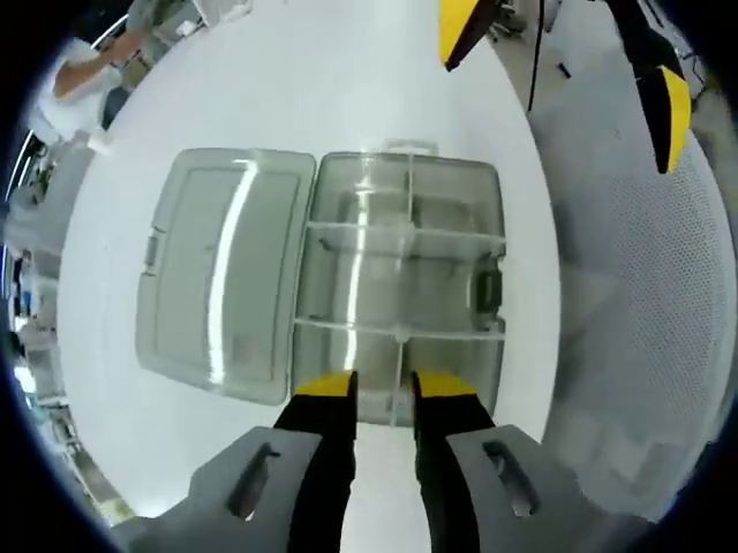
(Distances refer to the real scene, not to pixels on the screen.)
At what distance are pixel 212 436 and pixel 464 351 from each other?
247mm

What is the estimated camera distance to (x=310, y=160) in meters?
0.15

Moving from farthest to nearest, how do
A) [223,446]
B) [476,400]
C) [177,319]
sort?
[223,446], [177,319], [476,400]

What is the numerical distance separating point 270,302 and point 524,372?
0.19 meters

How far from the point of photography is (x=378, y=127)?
0.675ft

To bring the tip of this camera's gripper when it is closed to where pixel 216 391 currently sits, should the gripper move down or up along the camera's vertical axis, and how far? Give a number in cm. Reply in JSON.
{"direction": "down", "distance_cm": 2.7}

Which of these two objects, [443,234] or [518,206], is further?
[518,206]

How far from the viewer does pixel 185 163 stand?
12.8 centimetres

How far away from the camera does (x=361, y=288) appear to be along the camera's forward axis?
17.5 centimetres

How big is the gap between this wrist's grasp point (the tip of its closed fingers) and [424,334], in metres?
0.03

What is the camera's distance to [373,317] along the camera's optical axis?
0.17 metres

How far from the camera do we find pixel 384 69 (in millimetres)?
227

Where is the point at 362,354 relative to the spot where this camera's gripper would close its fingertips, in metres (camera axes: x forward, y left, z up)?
(0.041, 0.009, -0.011)

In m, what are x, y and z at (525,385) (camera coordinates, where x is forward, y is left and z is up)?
(0.155, -0.118, -0.096)

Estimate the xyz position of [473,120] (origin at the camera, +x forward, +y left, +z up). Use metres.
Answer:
(0.205, -0.096, 0.150)

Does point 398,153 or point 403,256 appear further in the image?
point 403,256

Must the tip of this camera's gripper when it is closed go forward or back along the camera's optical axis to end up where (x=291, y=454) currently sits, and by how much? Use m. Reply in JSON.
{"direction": "back", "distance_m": 0.074}

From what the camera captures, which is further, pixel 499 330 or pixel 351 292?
pixel 351 292

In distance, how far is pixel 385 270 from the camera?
177 millimetres

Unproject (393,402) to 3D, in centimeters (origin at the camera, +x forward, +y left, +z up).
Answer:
(14.4, -1.0, -9.0)

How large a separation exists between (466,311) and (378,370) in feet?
0.25

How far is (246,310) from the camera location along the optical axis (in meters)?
0.13

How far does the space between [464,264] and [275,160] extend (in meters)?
0.16

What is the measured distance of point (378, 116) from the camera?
0.21 meters

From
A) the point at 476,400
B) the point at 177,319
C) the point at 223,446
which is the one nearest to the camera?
the point at 476,400

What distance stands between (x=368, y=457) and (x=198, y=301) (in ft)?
0.56

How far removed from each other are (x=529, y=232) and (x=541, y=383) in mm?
129
